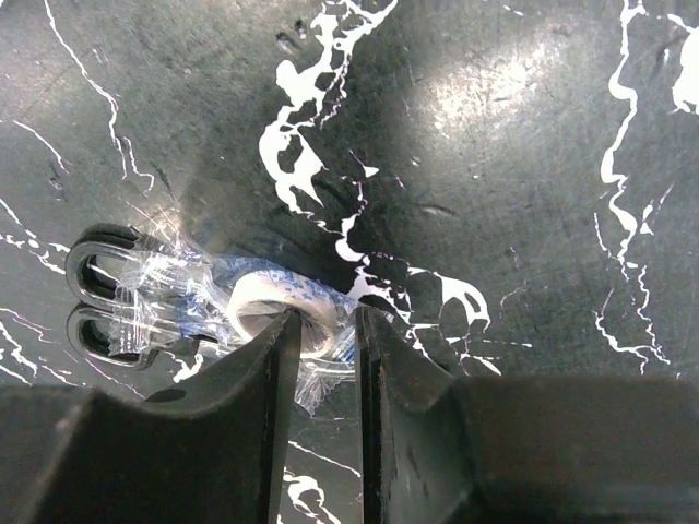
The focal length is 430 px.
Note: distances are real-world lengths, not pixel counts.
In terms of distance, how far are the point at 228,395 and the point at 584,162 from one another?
0.111 m

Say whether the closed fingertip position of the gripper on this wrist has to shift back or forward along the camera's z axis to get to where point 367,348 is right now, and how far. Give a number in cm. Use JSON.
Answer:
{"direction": "back", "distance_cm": 4.8}

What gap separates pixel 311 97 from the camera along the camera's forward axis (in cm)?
11.1

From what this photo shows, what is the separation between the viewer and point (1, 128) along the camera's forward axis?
11.8cm

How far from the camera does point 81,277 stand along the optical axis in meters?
0.145

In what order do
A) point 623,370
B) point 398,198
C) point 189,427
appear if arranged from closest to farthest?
point 189,427
point 398,198
point 623,370

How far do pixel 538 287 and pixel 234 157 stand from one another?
107mm

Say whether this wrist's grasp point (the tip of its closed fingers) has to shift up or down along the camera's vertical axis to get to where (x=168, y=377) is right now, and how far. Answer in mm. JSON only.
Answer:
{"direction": "down", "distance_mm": 30}

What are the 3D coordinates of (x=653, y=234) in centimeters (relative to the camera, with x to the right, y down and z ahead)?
(9.4, -1.0, 13.2)

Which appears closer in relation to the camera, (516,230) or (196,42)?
(196,42)

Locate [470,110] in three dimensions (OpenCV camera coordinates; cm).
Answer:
(3.1, -4.1, 11.2)

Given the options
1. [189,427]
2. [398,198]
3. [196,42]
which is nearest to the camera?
[189,427]

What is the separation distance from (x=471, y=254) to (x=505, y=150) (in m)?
0.036

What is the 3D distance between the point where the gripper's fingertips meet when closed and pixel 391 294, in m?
0.023

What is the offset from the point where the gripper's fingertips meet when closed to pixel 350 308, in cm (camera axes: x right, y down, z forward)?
(0.8, -0.2, 0.3)

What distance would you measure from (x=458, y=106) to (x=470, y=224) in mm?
36

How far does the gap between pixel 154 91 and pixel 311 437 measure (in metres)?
0.160

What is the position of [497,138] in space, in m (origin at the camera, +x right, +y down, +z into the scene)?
(0.040, -0.035, 0.116)

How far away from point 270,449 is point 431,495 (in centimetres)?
4.6

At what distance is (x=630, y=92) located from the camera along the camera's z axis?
10.8 centimetres

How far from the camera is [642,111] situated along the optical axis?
0.110 metres

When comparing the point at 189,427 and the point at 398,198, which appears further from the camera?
the point at 398,198

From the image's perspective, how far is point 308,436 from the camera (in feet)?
0.666

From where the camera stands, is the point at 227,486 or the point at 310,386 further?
the point at 310,386

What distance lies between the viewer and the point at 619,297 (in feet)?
0.484

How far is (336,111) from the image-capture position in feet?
0.371

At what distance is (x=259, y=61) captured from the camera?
10.6 centimetres
